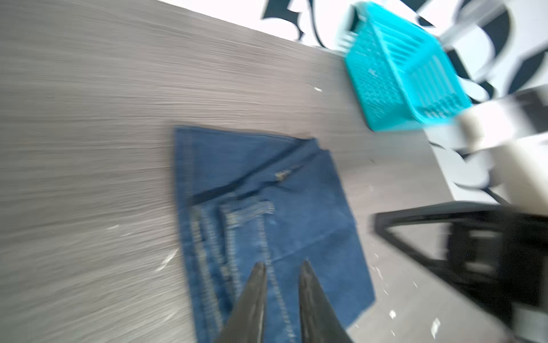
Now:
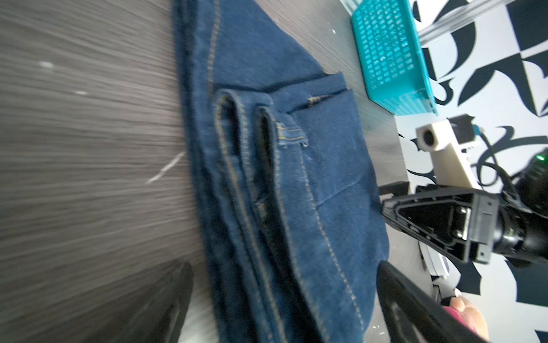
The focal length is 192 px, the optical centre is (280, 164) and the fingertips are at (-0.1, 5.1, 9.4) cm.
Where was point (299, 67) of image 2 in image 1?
[268, 152]
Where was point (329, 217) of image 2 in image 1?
[286, 269]
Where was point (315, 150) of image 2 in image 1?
[278, 216]
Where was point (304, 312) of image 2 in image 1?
out of view
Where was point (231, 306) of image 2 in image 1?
out of view
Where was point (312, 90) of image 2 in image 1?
[279, 168]
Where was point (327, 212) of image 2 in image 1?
[285, 266]
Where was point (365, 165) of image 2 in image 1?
[341, 218]
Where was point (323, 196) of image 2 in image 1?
[281, 253]
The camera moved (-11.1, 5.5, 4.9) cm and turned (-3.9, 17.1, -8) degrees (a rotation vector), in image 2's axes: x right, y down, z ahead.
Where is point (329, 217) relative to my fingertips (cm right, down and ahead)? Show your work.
Match in image 1: (286, 269)
Lens distortion: small
Without the rotation = (286, 269) rotated by (3.9, -17.1, 8) degrees = (214, 253)
Parallax in x = 214 - 329 = -115 px
Pixels from centre = 214 - 280 = -66 px
Depth = (focal length * move right - pixels from centre * move ahead) / parallax = (192 * (-11.1) - (-66) * 4.9) / (-115) = (-2131.2 - (-323.4)) / (-115) = -1807.8 / (-115) = 15.7 cm
Right of the camera ~ 4.0 cm
Down from the camera ~ 4.0 cm
Offset = (right, down, depth) - fingertips = (4.0, 4.0, 15.7) - (-0.1, 5.1, 9.4) = (4.1, -1.1, 6.3) cm
Between the fingers? no
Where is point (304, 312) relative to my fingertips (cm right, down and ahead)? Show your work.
Match in image 1: out of view, so can't triangulate
Depth ~ 11.1 cm
Right of the camera ~ 1.4 cm
Down from the camera ~ 8.0 cm
Offset = (right, down, depth) - fingertips = (1.4, 8.0, 11.1) - (-0.1, 5.1, 9.4) = (1.5, 2.9, 1.7) cm
Between the fingers? no
